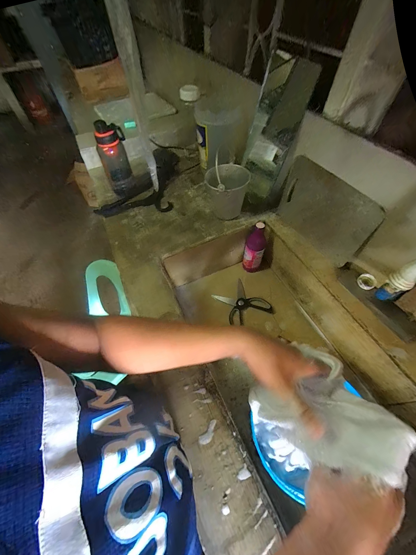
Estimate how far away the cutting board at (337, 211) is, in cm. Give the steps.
Edges: (287, 177), (373, 234)
Physical span ~ 28.8 cm
Span in pixels = sqrt((373 - 287)**2 + (234 - 177)**2) = 103 px
Focal length ~ 220 px
Depth = focal length * physical span / span in pixels = 220 * 28.8 / 103 = 61.5 cm
